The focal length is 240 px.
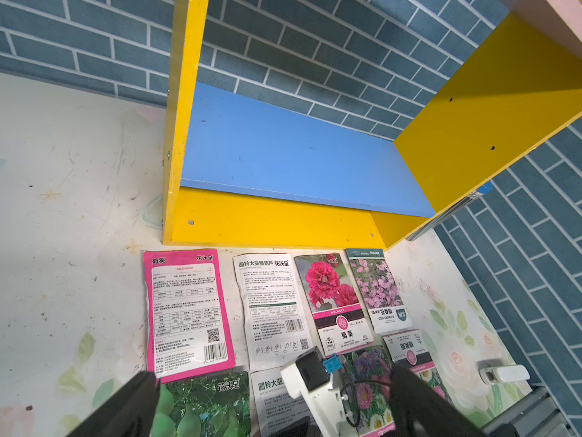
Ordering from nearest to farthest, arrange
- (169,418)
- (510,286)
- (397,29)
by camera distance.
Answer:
(169,418) → (397,29) → (510,286)

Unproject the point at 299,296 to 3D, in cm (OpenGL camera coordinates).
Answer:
(1.4, -13.3, -43.5)

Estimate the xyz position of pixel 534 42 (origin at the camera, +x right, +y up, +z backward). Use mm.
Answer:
(370, 251, -425)

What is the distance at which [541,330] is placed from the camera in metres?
0.633

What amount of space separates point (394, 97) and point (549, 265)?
553 mm

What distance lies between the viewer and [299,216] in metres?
0.533

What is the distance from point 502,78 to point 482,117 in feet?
0.189

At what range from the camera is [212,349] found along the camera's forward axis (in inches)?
12.68

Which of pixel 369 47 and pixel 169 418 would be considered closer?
pixel 169 418

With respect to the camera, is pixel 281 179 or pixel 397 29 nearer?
pixel 281 179

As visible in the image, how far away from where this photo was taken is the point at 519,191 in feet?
2.250

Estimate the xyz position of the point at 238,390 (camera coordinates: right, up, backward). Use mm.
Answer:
(-71, -216, -311)

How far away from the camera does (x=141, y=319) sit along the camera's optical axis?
0.992 feet

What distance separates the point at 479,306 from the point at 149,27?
102.6 centimetres

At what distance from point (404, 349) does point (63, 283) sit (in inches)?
22.31

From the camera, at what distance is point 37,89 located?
421 mm

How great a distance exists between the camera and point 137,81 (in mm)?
514

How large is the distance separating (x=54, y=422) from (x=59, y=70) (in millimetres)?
566

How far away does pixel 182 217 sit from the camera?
1.311 feet

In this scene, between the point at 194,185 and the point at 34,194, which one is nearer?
the point at 194,185

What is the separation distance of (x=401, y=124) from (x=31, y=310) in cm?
97.8

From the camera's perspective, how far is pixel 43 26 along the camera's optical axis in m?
0.410

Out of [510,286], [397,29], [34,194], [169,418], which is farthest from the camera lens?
[510,286]
